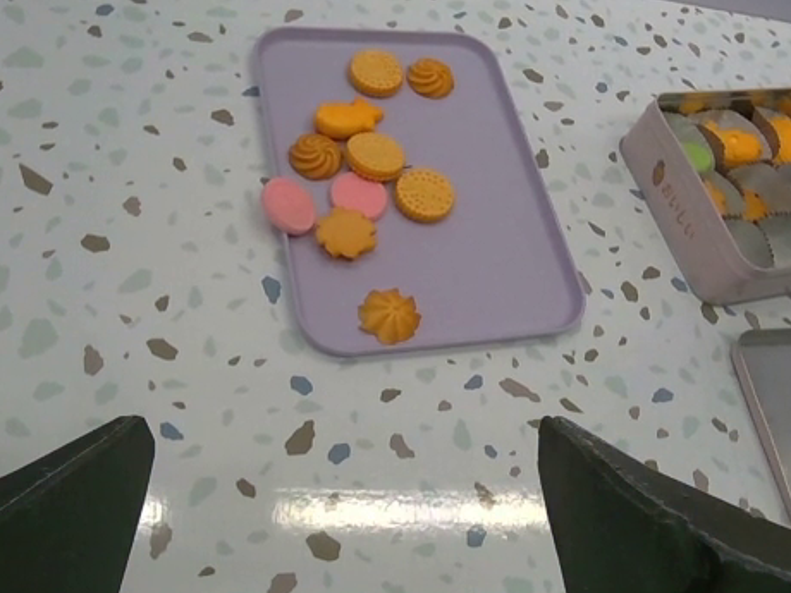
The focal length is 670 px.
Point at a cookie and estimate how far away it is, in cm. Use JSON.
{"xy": [374, 67], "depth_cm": 56.9}
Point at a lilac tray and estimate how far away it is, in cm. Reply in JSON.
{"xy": [492, 277], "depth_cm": 51.0}
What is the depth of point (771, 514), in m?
0.472
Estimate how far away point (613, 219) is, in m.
0.569
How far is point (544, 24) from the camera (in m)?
0.668
